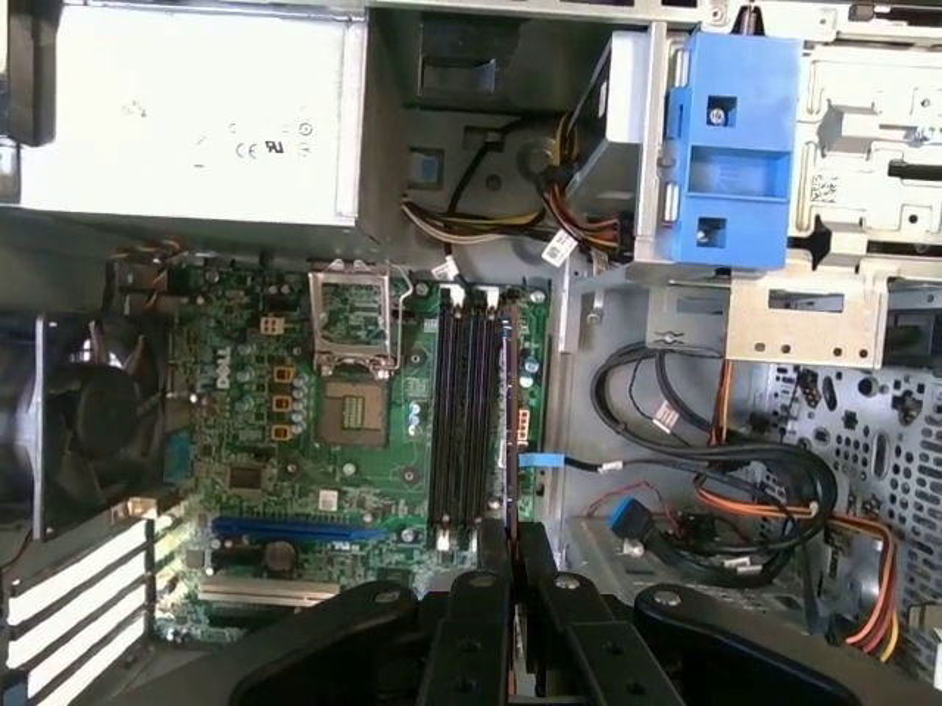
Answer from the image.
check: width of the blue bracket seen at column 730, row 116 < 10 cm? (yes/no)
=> yes
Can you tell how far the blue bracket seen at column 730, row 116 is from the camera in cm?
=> about 20.9 cm
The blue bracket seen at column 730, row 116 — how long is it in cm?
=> about 8.1 cm
